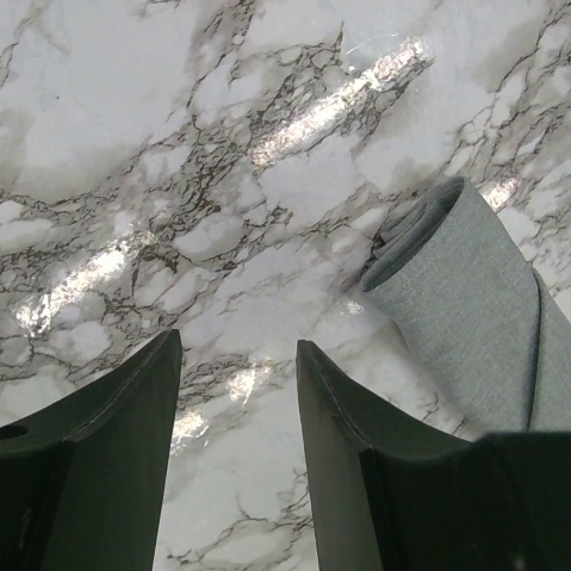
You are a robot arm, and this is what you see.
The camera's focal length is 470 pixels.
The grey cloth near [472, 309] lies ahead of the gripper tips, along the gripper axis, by 0.085 m.
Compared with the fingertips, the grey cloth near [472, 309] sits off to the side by 0.134 m right.
